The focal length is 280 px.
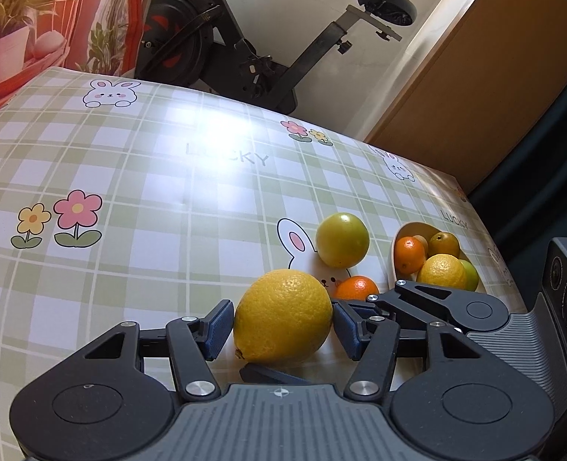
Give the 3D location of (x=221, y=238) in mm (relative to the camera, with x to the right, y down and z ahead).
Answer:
(-48, 6, 211)

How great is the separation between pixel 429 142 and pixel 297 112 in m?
0.81

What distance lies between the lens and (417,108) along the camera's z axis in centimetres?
54.9

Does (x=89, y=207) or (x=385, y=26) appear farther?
(x=385, y=26)

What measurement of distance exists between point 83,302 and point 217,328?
3.91 inches

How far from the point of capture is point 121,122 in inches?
9.49

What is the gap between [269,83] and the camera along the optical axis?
0.92 meters

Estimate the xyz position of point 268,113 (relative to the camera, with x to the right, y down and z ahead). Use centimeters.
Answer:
(-2.1, -16.7, 37.4)

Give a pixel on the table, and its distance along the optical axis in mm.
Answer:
(146, 196), 203 mm

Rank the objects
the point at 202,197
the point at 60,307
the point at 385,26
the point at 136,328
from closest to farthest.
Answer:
the point at 136,328 → the point at 60,307 → the point at 202,197 → the point at 385,26

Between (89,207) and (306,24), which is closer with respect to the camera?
(89,207)

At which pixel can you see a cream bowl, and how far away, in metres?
(394, 256), 0.260 metres

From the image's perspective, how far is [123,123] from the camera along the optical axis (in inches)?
9.50

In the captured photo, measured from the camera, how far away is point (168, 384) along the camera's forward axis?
0.13 metres

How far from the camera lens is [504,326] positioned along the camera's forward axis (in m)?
0.11

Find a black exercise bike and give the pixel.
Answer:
[227, 51]

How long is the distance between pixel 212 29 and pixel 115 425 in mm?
1106

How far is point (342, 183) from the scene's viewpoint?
336 mm

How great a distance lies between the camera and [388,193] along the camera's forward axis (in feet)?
1.22

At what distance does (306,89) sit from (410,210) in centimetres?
103.6
